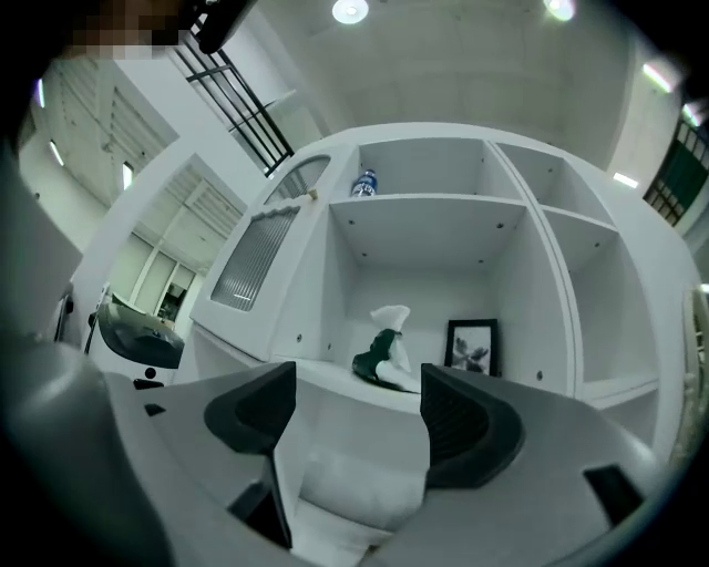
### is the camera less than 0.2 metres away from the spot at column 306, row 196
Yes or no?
No.

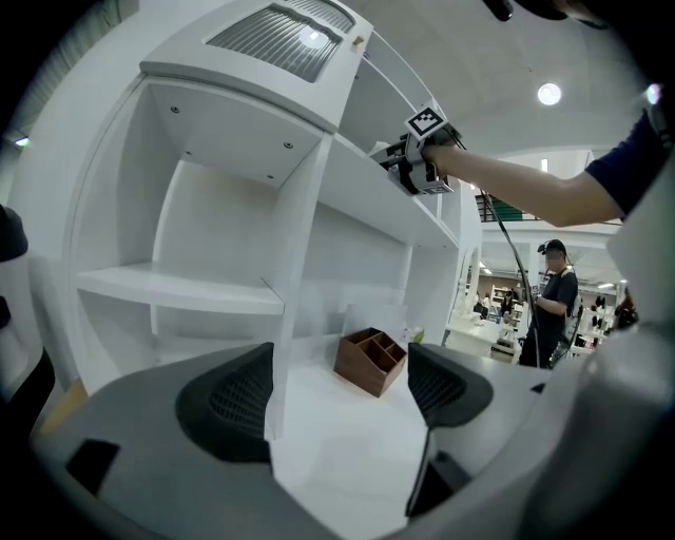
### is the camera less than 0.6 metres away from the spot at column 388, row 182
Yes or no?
Yes.

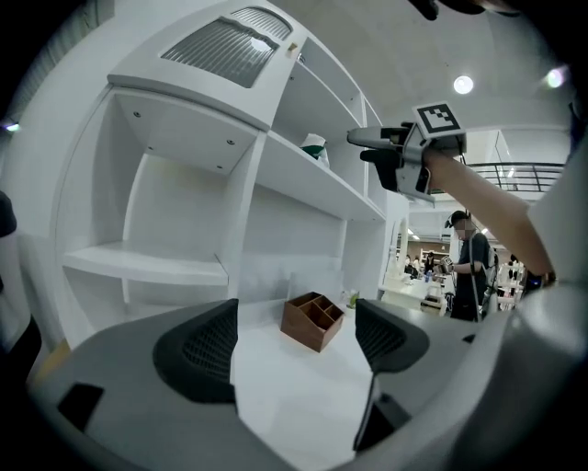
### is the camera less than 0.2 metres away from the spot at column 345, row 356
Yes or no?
No.

